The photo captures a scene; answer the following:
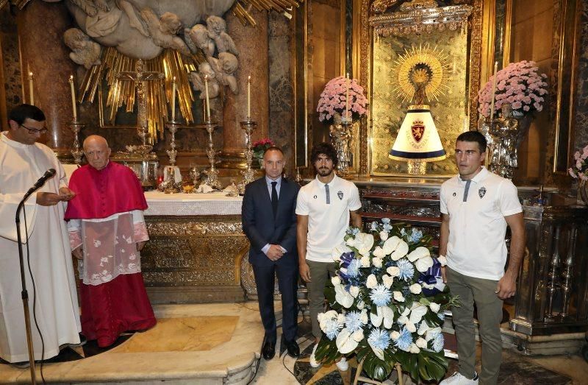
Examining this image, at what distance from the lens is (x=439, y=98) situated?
697 centimetres

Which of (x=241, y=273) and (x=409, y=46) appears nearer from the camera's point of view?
(x=241, y=273)

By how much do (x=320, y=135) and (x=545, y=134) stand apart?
3510mm

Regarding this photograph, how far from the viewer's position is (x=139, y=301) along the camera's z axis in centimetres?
408

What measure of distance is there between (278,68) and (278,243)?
3.60 metres

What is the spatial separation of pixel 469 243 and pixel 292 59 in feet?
14.4

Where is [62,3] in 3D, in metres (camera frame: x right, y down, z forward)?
(-3.37, -2.75, 5.59)

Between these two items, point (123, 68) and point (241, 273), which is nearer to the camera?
point (241, 273)

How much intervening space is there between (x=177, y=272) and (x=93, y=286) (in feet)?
3.88

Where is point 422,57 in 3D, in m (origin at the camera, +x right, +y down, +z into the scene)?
(2.34, -2.46, 7.00)

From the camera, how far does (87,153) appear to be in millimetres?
3631

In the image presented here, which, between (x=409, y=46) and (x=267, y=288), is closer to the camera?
(x=267, y=288)

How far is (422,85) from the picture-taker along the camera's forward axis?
276 inches

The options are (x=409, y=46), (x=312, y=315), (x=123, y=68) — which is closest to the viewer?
(x=312, y=315)

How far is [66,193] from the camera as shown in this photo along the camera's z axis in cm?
330

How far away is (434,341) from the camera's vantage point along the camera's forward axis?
217cm

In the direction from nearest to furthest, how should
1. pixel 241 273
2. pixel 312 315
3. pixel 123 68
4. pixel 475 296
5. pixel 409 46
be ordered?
pixel 475 296
pixel 312 315
pixel 241 273
pixel 123 68
pixel 409 46

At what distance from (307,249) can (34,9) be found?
206 inches

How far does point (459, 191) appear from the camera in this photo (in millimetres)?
2949

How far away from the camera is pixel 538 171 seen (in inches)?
227

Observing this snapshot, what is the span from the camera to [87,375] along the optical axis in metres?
3.16

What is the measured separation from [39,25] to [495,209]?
6.25 m

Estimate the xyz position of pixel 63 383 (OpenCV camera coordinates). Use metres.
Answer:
(-1.90, 1.57, 3.17)
